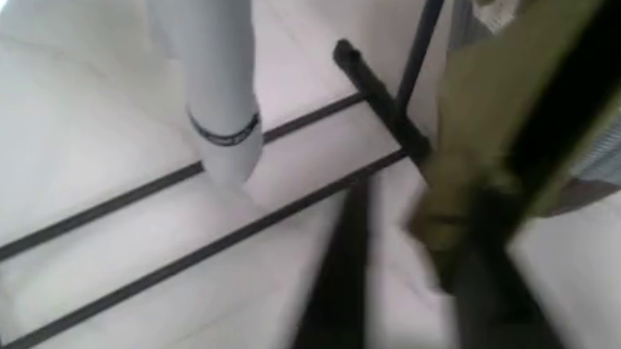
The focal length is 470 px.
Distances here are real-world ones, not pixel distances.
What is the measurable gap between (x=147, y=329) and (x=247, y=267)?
162mm

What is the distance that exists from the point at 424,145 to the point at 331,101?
0.626ft

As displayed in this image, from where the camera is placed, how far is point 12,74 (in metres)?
0.85

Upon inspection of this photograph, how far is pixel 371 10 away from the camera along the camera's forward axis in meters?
0.99

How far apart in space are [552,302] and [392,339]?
26.6cm

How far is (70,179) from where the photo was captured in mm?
759

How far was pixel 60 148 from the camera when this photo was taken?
0.79m

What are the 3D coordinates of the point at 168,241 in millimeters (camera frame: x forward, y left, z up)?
(721, 212, -103)

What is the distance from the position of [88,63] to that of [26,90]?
0.11 metres

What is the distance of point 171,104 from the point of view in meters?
0.84

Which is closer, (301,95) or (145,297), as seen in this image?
(145,297)

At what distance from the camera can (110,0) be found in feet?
3.12

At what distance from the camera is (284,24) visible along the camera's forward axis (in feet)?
3.13

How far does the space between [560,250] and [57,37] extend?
38.17 inches

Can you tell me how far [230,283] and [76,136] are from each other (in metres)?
0.36

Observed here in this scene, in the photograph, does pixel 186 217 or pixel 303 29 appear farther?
pixel 303 29

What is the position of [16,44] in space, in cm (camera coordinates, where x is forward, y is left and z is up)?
(88.5, 51.7, 23.0)

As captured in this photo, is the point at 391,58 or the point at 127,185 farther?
the point at 391,58

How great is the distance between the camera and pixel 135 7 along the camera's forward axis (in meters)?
0.94

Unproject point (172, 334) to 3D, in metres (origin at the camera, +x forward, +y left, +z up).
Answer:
(0.666, 0.192, -0.226)

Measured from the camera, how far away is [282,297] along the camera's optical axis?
27.57 inches
